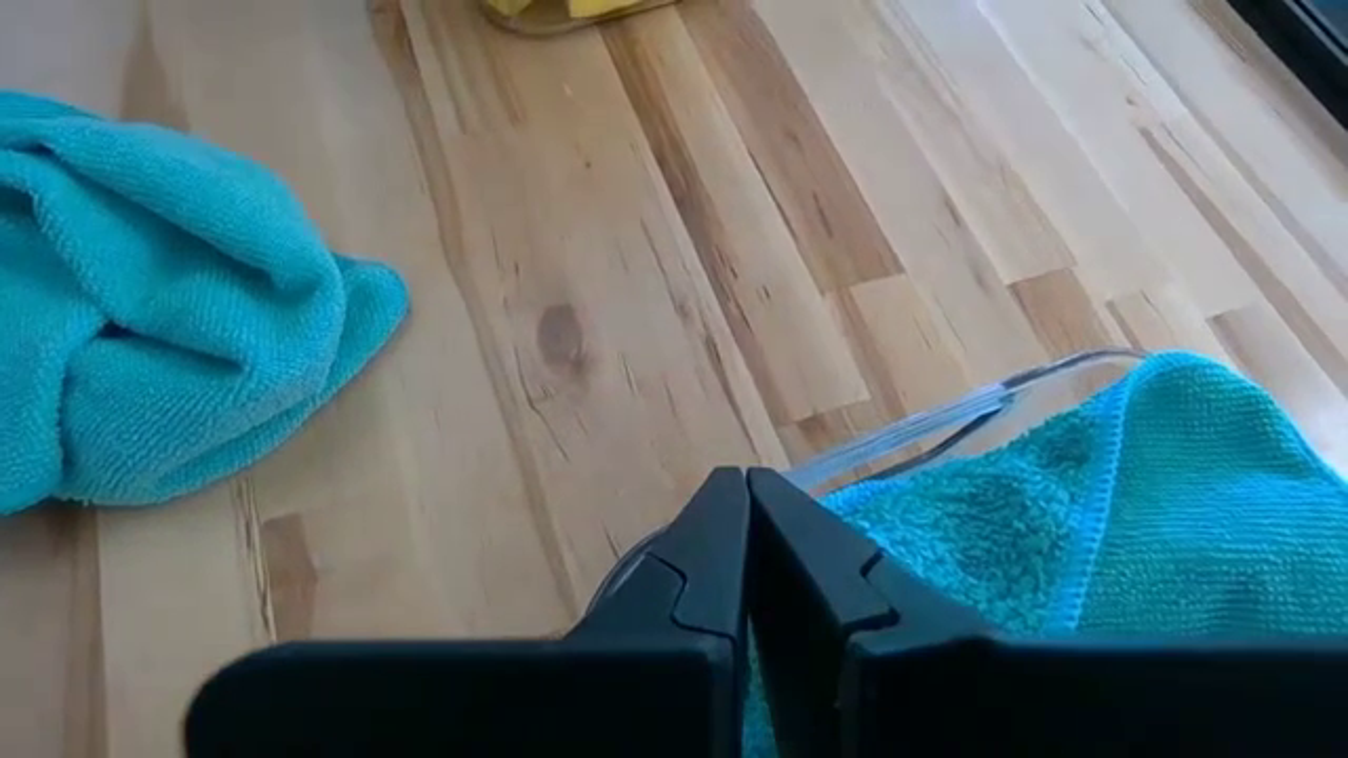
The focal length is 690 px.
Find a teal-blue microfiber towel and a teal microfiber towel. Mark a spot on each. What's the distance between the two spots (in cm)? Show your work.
Teal-blue microfiber towel: at (194, 323), depth ≈ 20.2 cm
Teal microfiber towel: at (1148, 523), depth ≈ 14.1 cm
Offset across the image ≈ 24.7 cm
Depth offset = 20.2 − 14.1 = 6.1 cm
Distance = √(offset across the image² + depth offset²) = √(24.7² + 6.1²) = 25.4 cm
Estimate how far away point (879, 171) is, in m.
0.327
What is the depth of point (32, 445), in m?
0.190
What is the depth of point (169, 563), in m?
0.210
